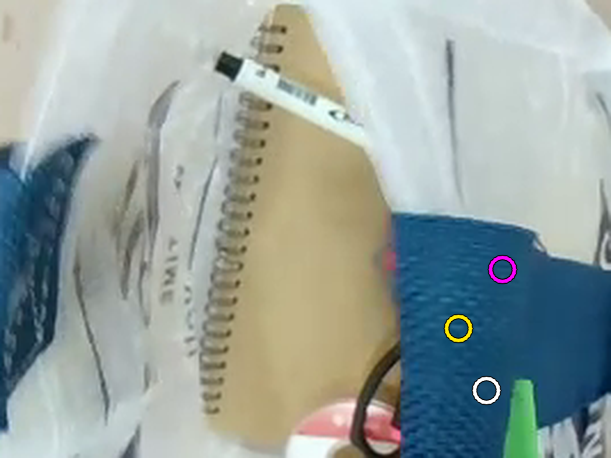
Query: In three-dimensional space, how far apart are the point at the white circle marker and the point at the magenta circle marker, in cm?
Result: 1.7
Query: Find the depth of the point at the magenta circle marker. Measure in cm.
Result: 11.2
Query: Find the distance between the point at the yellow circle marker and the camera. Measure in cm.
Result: 10.9
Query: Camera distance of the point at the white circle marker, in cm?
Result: 10.8
